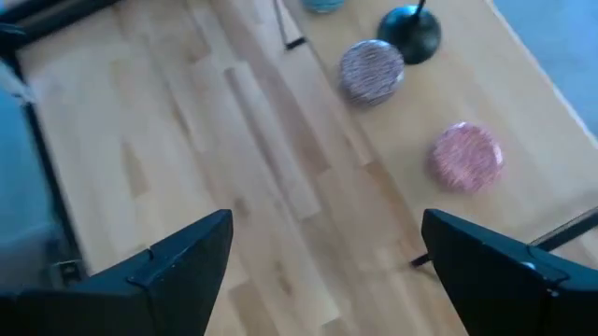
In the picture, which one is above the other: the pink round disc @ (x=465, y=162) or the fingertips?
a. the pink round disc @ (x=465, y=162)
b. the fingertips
a

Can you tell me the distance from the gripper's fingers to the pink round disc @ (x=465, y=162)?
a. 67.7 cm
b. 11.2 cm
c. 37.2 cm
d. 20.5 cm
d

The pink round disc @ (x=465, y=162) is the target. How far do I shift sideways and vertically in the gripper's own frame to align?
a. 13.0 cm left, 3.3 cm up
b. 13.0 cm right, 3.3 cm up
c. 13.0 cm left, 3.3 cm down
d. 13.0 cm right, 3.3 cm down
d

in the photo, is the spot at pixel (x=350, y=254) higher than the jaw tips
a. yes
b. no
b

